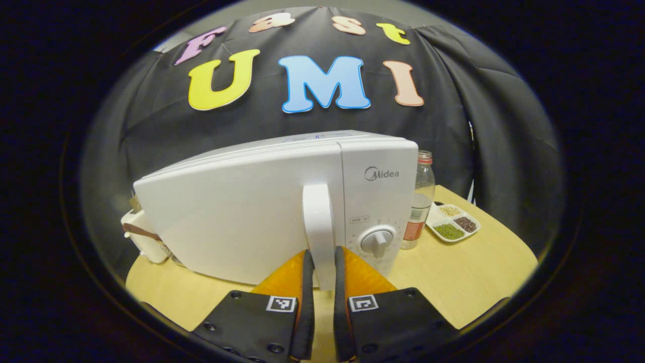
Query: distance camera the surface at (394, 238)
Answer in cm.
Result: 17.5 centimetres.
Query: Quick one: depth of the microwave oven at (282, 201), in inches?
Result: 5.8 inches.
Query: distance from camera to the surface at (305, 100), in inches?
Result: 21.4 inches.
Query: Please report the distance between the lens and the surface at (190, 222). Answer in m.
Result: 0.157 metres.
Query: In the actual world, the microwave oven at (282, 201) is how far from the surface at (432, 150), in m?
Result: 0.828 metres.
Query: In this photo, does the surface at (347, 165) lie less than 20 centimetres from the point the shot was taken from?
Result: Yes.
